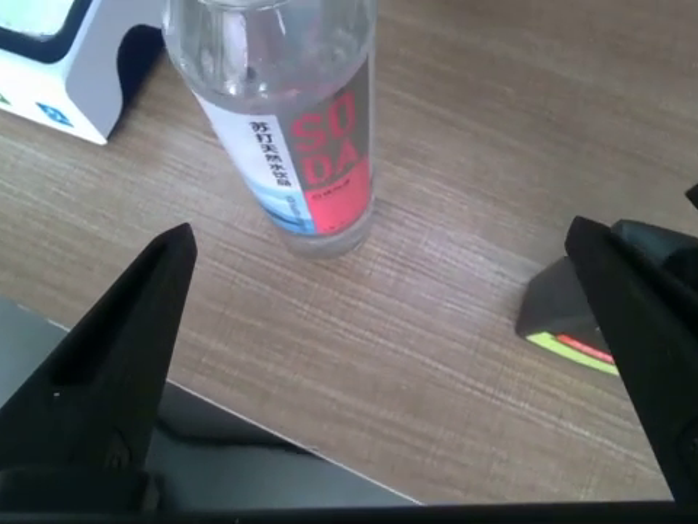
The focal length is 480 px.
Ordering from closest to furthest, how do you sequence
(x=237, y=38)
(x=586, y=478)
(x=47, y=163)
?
(x=237, y=38)
(x=586, y=478)
(x=47, y=163)

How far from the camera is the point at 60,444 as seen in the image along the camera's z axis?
66 millimetres

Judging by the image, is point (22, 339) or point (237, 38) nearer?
point (237, 38)

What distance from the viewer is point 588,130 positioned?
0.269 m

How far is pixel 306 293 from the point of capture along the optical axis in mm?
262

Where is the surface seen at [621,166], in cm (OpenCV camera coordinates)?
(15.0, -5.3, 26.4)

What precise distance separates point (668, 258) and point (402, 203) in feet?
0.458

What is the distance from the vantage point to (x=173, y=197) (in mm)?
277

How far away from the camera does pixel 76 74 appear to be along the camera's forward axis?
0.242 meters

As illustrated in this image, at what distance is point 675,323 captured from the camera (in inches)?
3.35

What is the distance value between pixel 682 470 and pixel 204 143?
0.270 meters

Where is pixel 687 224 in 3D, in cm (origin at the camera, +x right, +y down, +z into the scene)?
(18.0, -2.0, 25.5)

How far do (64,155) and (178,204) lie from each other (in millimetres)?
83

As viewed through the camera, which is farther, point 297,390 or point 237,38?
point 297,390

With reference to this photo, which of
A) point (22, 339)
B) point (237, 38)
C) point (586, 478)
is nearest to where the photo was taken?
point (237, 38)

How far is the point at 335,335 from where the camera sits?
0.840 feet

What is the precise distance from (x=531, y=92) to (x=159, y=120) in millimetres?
222

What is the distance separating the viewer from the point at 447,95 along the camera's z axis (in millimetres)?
279

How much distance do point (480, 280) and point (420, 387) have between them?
0.065 meters

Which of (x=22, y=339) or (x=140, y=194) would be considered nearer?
(x=140, y=194)

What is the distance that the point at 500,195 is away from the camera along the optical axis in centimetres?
26.5

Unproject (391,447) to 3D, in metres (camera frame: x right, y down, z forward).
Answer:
(0.021, 0.094, 0.243)

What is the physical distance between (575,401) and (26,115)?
35.3cm
